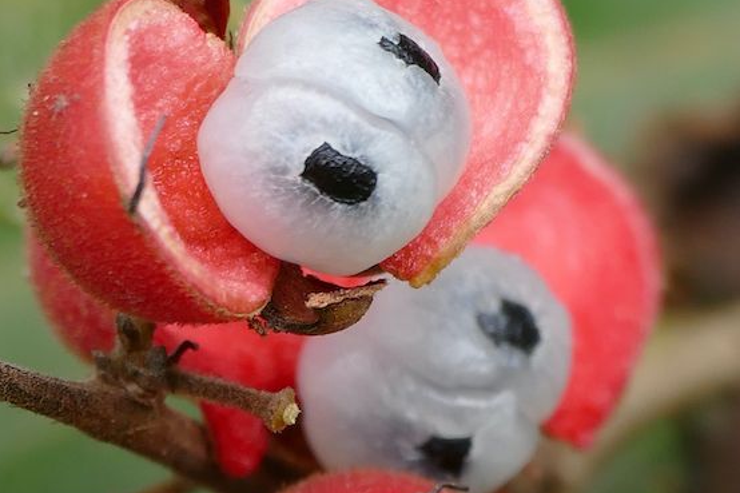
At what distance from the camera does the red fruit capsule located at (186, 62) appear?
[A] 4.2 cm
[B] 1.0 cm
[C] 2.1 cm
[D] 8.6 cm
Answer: [D]
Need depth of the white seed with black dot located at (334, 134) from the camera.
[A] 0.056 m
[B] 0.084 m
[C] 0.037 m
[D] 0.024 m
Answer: [B]
